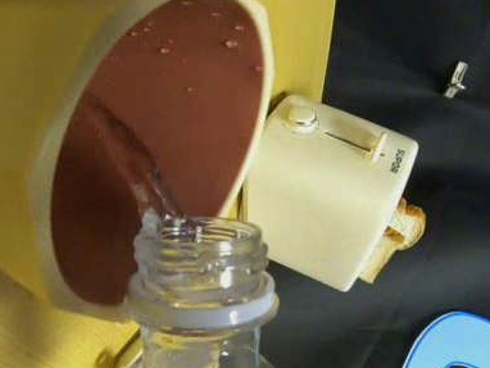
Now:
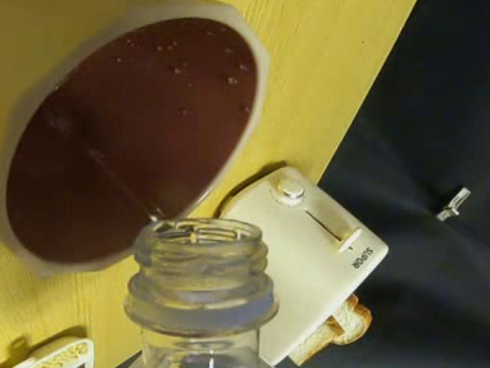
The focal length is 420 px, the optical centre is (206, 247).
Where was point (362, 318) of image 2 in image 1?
[416, 218]
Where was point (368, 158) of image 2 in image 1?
[359, 60]
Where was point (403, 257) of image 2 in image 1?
[430, 144]
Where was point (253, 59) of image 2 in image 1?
[249, 17]
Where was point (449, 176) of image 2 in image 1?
[442, 54]
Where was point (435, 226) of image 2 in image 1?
[447, 105]
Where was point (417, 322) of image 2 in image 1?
[466, 203]
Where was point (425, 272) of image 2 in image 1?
[455, 152]
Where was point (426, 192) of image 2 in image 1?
[426, 76]
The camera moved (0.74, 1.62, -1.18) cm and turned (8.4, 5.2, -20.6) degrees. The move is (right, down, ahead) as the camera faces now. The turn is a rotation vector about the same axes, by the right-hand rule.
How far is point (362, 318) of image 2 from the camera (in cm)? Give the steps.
In image 1: (416, 218)
Lens distortion: too large to triangulate
Depth ≈ 46.4 cm
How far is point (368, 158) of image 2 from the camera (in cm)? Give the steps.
In image 1: (359, 60)
Lens distortion: too large to triangulate
Depth ≈ 105.9 cm
